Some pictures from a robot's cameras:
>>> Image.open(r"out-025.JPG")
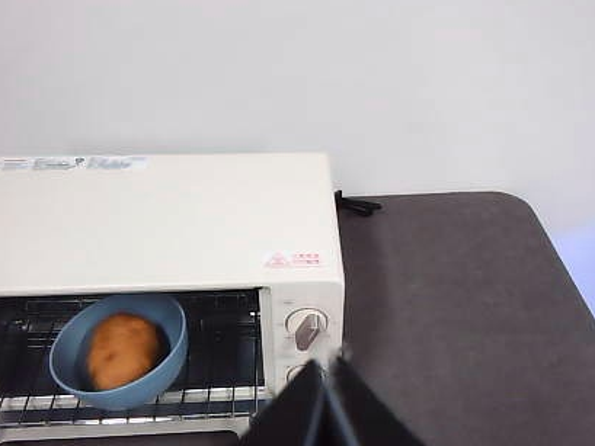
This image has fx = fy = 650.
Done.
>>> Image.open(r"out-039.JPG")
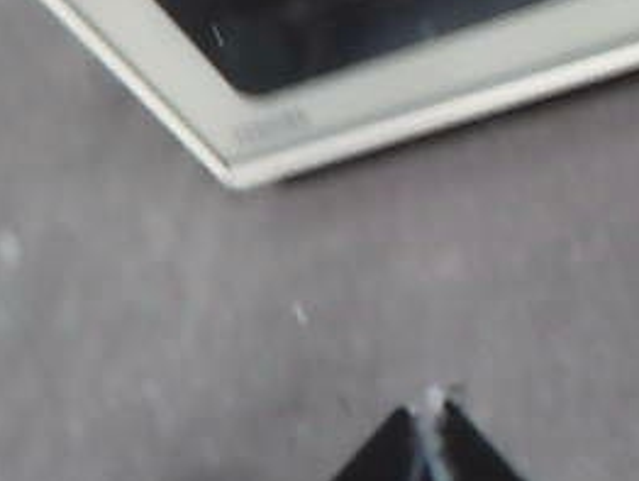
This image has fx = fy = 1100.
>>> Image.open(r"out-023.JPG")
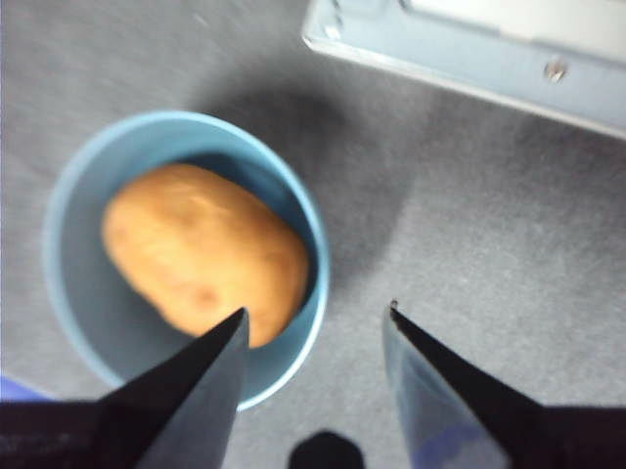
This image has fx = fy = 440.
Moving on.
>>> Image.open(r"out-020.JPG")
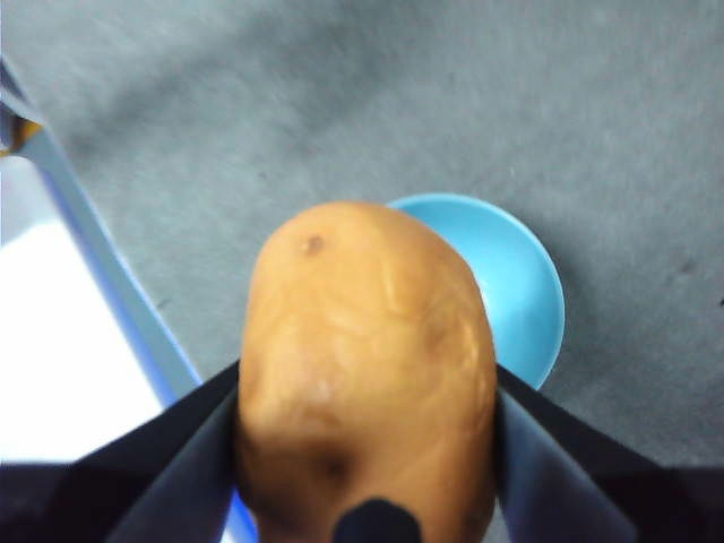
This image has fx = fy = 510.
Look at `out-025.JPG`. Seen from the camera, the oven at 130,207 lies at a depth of 62.5 centimeters.
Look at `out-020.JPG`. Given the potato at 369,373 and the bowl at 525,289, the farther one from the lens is the bowl.
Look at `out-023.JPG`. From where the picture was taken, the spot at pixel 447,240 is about 20.1 centimeters away.
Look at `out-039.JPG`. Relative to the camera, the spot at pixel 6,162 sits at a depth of 73.5 centimeters.
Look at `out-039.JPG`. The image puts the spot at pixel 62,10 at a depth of 47.7 centimeters.
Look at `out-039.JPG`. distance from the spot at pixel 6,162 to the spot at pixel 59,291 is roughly 15.0 centimeters
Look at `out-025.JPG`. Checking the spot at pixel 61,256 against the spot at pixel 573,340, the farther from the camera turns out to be the spot at pixel 573,340.
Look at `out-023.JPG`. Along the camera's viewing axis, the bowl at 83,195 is 18.4 centimeters out.
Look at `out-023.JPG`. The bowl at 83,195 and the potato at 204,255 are 6.2 centimeters apart.
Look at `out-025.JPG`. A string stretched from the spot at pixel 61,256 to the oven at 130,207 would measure 8.4 centimeters.
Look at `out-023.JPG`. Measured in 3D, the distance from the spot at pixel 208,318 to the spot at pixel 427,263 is 10.1 centimeters.
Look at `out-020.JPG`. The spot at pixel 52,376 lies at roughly 34.0 centimeters from the camera.
